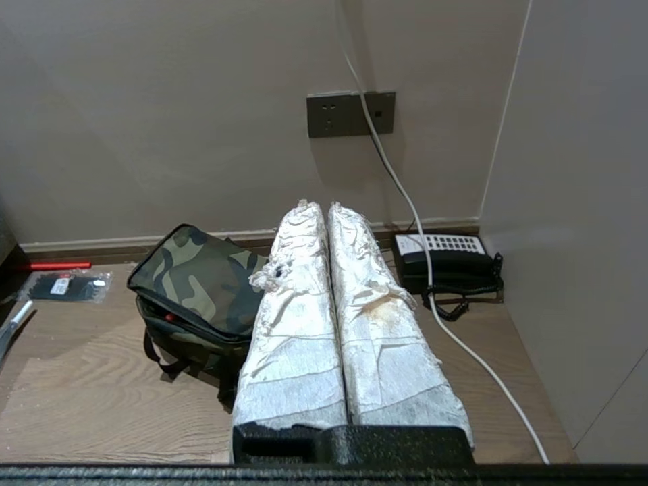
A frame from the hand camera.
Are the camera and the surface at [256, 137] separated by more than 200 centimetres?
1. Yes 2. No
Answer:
2.
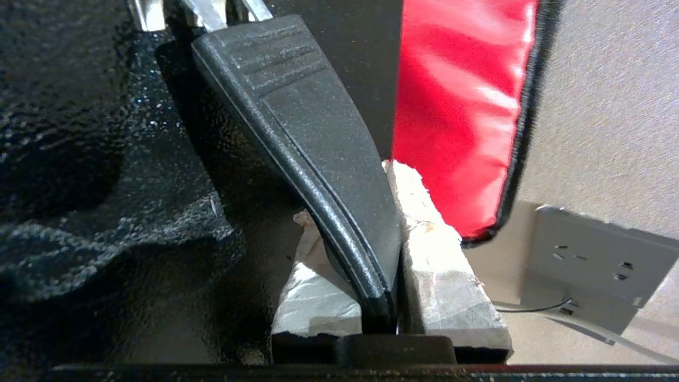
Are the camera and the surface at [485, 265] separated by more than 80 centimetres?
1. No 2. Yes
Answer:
1.
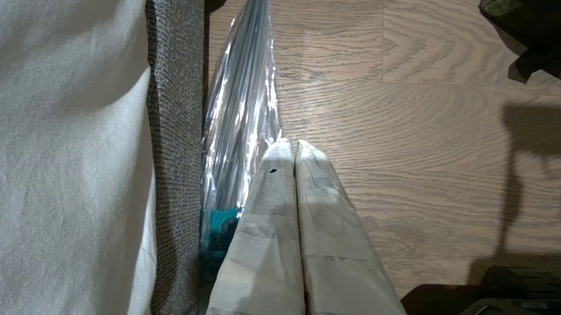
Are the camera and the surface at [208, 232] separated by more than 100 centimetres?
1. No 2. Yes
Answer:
1.
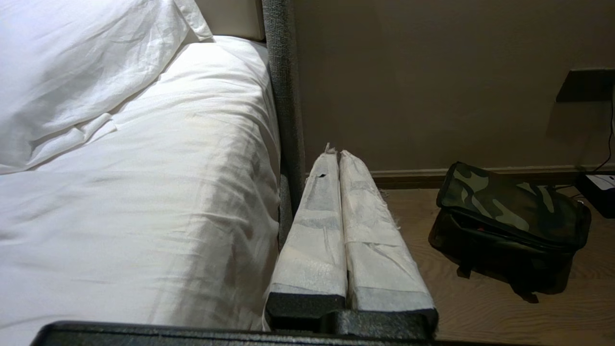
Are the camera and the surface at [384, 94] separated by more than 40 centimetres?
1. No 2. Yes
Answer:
2.
